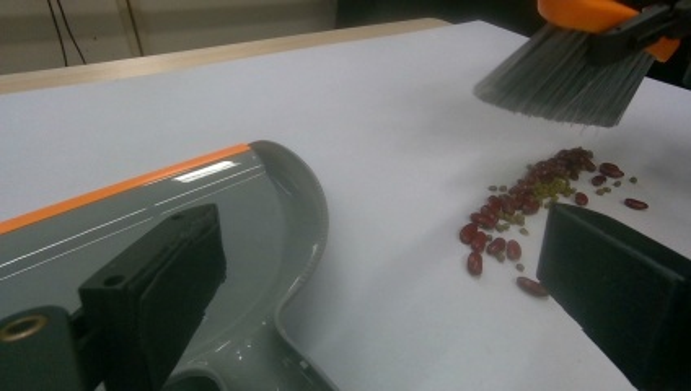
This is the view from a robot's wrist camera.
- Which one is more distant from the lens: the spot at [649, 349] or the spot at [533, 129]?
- the spot at [533, 129]
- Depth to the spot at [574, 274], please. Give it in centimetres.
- around 7.6 cm
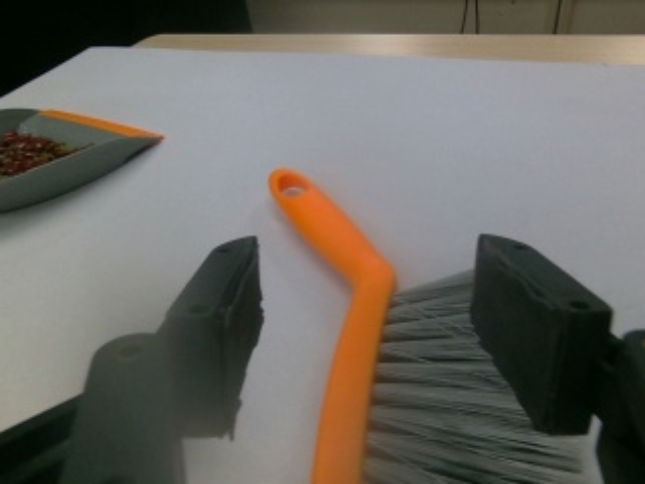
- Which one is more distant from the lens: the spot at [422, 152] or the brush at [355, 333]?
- the spot at [422, 152]
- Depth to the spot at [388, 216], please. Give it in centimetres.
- around 23.1 cm
